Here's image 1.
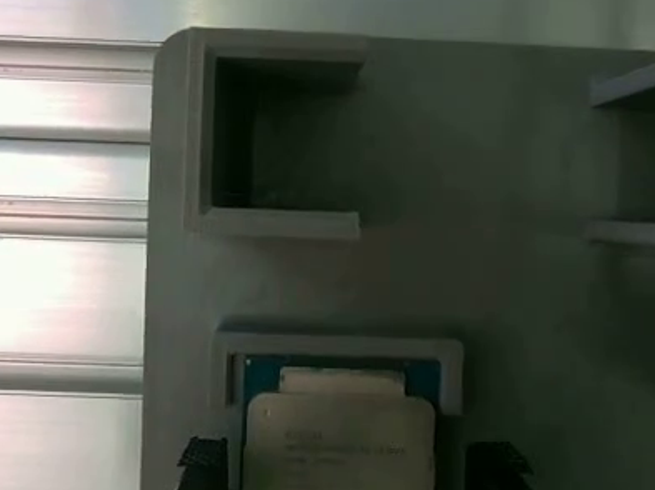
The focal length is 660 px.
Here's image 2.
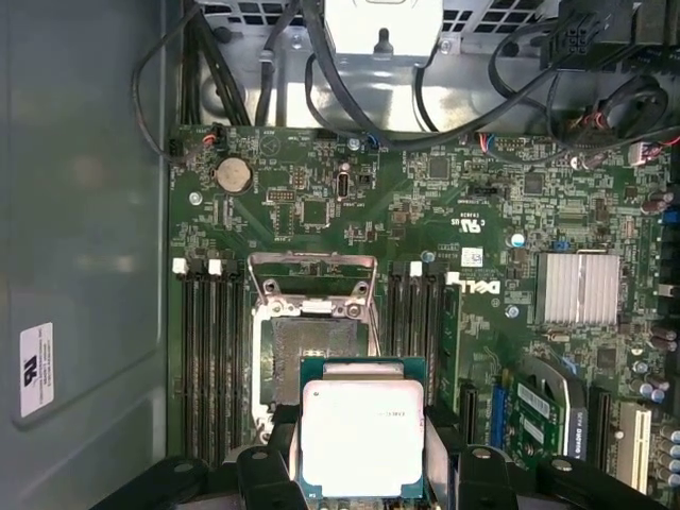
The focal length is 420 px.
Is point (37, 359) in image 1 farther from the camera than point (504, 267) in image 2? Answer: no
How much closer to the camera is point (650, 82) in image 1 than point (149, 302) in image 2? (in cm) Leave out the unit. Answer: 10.2
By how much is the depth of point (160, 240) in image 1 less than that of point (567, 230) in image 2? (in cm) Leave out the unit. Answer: 9.8
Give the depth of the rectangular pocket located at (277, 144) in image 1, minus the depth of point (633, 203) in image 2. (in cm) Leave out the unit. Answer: -9.8
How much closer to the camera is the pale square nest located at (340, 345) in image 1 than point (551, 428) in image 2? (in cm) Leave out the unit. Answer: 4.5
